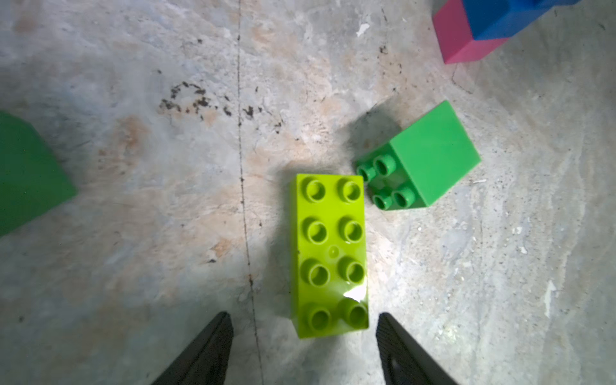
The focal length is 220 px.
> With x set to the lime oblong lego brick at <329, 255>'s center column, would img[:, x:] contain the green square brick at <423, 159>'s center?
Yes.
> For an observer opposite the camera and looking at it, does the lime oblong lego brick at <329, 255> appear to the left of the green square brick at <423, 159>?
No.
